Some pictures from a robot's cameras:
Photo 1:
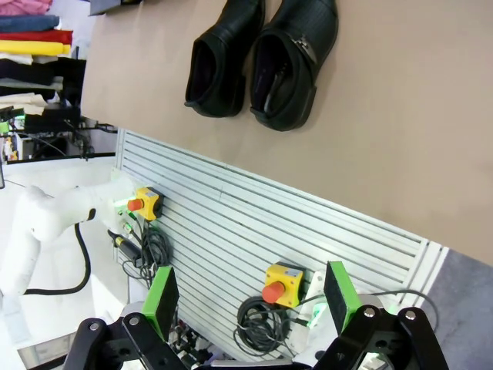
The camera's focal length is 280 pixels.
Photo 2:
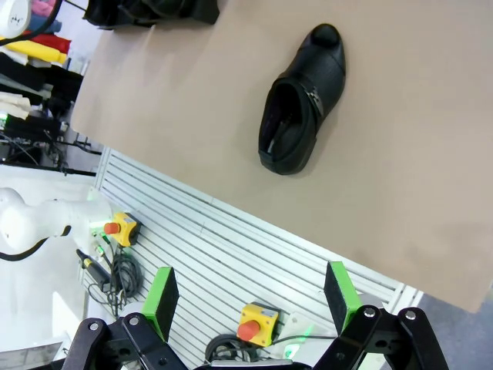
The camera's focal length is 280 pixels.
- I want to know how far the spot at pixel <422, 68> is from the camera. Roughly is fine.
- Approximately 36cm.
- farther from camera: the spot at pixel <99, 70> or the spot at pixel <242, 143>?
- Looks like the spot at pixel <99, 70>.
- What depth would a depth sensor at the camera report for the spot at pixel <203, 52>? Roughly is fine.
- Maybe 56cm.
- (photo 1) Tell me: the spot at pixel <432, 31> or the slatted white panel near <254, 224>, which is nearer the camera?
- The spot at pixel <432, 31>, I think.
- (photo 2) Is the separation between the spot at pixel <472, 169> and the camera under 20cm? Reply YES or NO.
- NO
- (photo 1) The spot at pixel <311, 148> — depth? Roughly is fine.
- 42cm, roughly.
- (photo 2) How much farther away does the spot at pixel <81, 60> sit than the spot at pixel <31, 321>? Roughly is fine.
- Approximately 89cm.
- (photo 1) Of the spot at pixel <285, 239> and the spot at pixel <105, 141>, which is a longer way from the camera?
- The farther one is the spot at pixel <105, 141>.
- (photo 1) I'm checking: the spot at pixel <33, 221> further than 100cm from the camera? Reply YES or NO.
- NO
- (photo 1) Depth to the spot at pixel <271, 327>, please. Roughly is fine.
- Around 65cm.
